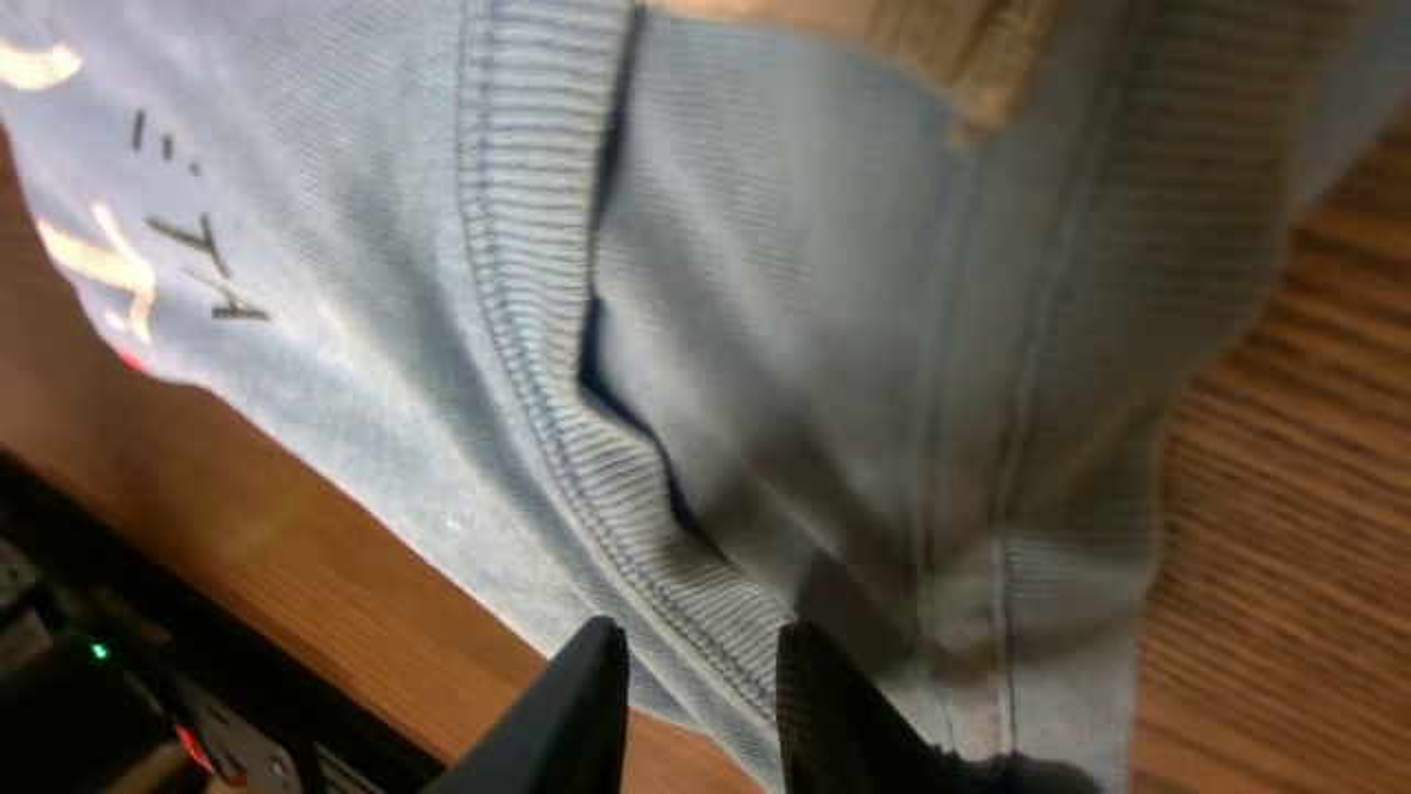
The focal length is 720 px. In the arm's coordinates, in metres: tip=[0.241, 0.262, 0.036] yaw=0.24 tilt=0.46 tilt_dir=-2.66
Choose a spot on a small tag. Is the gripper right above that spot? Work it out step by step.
Small tag: pixel (966, 43)
Spot straight below the gripper: (719, 620)
Offset right in the image ≈ 0.020 m
Offset up in the image ≈ 0.074 m
Image right, in the arm's axes = (cos(yaw), sin(yaw)) = (cos(0.24), sin(0.24)) = (0.971, 0.238)
Image up, in the arm's axes = (-sin(yaw), cos(yaw)) = (-0.238, 0.971)
Move = offset right × image right + offset up × image up = 0.020 × (0.971, 0.238) + 0.074 × (-0.238, 0.971) = (0.002, 0.077) m
New position = tip + move = (0.241, 0.262) + (0.002, 0.077) = (0.243, 0.339) m
Distance to move = √(0.002² + 0.077²) = 0.077 m
Lined up (within 0.02 m)? 0.077 ≥ 0.02, so no
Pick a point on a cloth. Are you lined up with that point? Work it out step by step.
Cloth: pixel (728, 356)
Spot straight below the gripper: (719, 620)
Offset right in the image ≈ 0.001 m
Offset up in the image ≈ 0.042 m
Image right, in the arm's axes = (cos(yaw), sin(yaw)) = (cos(0.24), sin(0.24)) = (0.971, 0.238)
Image up, in the arm's axes = (-sin(yaw), cos(yaw)) = (-0.238, 0.971)
Move = offset right × image right + offset up × image up = 0.001 × (0.971, 0.238) + 0.042 × (-0.238, 0.971) = (-0.009, 0.041) m
New position = tip + move = (0.241, 0.262) + (-0.009, 0.041) = (0.232, 0.303) m
Distance to move = √((-0.009)² + 0.041²) = 0.042 m
Lined up (within 0.02 m)? 0.042 ≥ 0.02, so no
